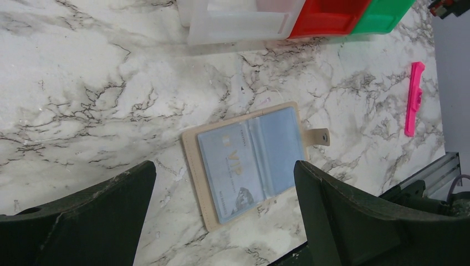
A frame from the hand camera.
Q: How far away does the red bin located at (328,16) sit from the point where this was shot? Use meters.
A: 0.286 meters
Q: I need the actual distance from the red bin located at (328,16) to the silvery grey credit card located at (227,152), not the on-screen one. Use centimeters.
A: 20.3 centimeters
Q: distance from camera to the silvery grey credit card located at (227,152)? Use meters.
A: 0.249 meters
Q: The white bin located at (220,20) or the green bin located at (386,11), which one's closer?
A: the white bin
